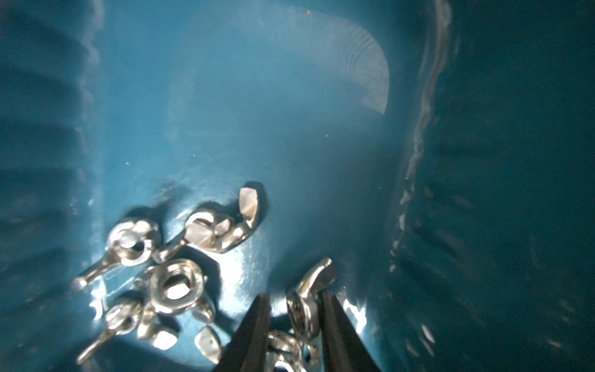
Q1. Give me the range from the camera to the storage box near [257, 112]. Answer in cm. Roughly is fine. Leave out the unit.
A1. 9

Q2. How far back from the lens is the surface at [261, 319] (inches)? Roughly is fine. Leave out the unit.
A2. 3

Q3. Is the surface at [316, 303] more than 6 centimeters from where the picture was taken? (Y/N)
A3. Y.

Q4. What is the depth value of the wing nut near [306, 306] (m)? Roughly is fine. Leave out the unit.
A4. 0.09

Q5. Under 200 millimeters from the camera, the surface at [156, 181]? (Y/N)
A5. Y.

